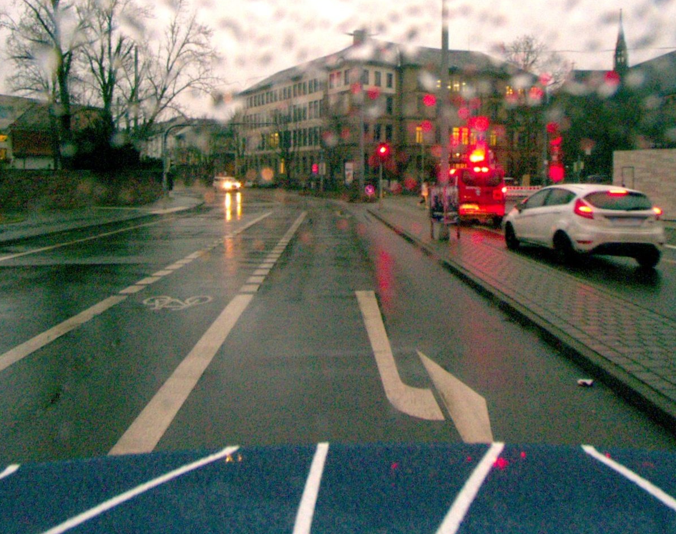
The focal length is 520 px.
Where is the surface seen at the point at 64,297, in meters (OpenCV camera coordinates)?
(-4.23, 0.44, 8.05)

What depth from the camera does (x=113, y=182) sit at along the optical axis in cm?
3323

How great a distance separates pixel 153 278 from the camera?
949 cm

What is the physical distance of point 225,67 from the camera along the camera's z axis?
34.1 metres

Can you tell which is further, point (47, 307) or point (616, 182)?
point (616, 182)

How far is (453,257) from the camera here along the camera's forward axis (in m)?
10.3

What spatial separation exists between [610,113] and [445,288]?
67.0m

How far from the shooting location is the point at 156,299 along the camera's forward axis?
776cm

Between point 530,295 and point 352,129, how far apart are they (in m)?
71.8

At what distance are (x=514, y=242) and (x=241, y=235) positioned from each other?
338 inches

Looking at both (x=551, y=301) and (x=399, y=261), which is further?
(x=399, y=261)

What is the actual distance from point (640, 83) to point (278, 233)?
66.2 meters

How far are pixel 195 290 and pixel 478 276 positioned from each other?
4474 millimetres

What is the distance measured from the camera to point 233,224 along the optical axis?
20.2 m

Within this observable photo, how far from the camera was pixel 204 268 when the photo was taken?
411 inches

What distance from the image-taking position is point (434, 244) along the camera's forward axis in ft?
39.8

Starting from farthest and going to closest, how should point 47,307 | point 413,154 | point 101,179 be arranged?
point 413,154 > point 101,179 > point 47,307

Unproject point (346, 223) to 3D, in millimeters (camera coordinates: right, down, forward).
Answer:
(330, -1724, 19872)

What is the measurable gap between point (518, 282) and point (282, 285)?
367cm

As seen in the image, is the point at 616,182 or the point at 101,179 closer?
the point at 616,182

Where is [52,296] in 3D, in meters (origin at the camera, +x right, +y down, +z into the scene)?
(-4.47, 0.43, 8.14)

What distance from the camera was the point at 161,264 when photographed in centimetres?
1100

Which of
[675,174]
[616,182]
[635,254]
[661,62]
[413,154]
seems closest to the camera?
[635,254]
